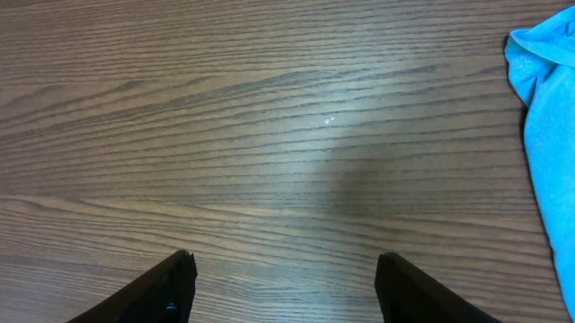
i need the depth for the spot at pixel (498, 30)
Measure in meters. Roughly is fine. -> about 0.21 meters
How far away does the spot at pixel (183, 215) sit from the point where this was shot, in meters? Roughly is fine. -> about 0.28 meters
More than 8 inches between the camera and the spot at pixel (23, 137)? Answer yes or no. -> yes
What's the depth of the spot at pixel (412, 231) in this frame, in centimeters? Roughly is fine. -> about 24 centimeters
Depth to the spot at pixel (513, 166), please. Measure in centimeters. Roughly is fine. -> about 22 centimeters
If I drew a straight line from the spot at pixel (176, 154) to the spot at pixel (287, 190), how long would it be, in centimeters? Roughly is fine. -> about 11 centimeters
